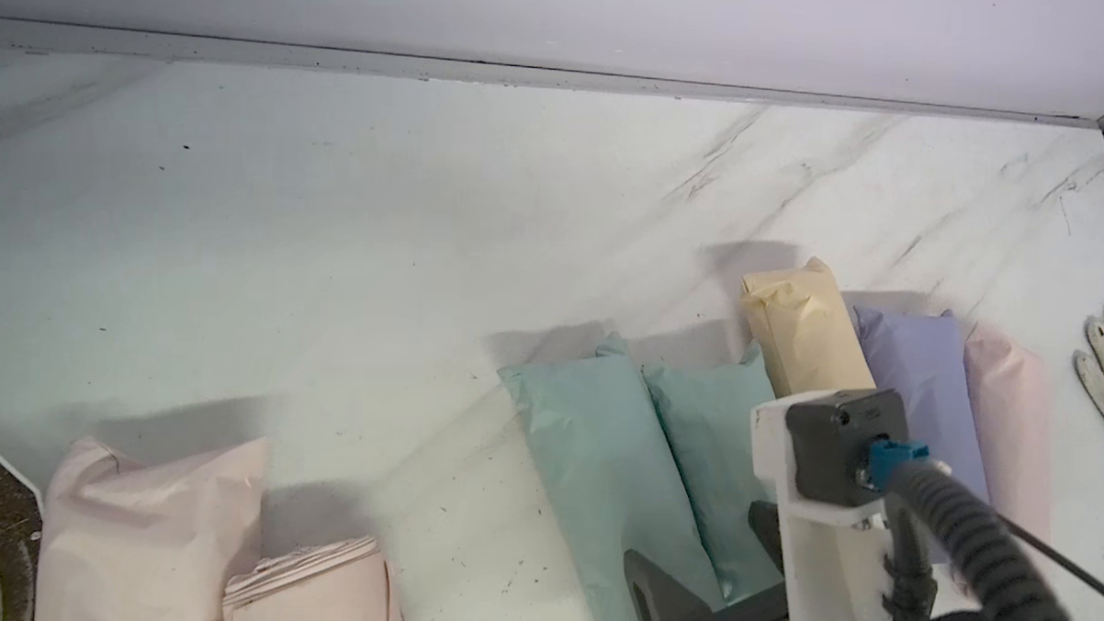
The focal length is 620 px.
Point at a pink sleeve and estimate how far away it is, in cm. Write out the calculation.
Location: (1008, 412)
Opposite edges: (1002, 334), (1028, 529)
Size in the image = sqrt((1028 - 1002)**2 + (529 - 334)**2) = 197 px
Actual size ~ 12.8 cm
Distance from the camera = focal length * actual size / size in the image = 620 * 12.8 / 197 = 40.3 cm
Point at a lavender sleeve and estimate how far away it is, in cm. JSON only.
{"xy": [916, 374], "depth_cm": 41.6}
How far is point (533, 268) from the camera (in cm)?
37.3
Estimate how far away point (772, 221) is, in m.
0.449
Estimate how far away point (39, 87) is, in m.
0.300
